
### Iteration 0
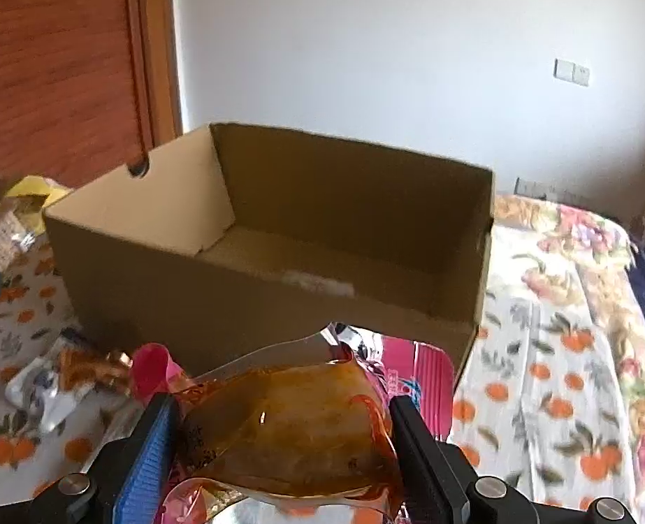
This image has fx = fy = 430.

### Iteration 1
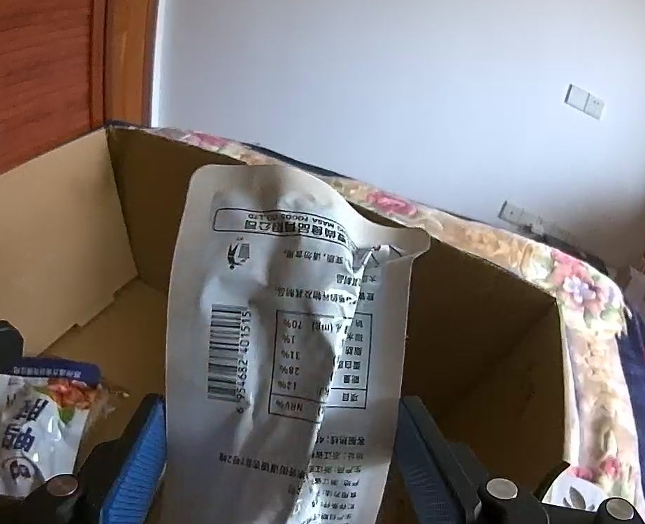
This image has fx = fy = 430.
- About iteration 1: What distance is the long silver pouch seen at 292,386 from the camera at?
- 0.102 metres
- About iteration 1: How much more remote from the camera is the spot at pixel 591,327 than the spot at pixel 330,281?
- 0.764 metres
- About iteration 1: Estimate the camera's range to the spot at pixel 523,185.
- 1.719 metres
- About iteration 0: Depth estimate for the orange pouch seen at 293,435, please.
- 0.094 metres
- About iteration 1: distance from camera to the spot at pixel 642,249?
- 1.626 metres
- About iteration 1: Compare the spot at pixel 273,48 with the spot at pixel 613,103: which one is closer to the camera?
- The spot at pixel 613,103
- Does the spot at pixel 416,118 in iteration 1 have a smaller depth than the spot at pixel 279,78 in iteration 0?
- Yes
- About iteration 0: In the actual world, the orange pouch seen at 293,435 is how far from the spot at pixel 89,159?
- 1.127 metres
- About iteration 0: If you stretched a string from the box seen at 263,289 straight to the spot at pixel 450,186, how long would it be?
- 0.241 metres
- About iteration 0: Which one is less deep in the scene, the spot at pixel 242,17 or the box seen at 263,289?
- The box seen at 263,289
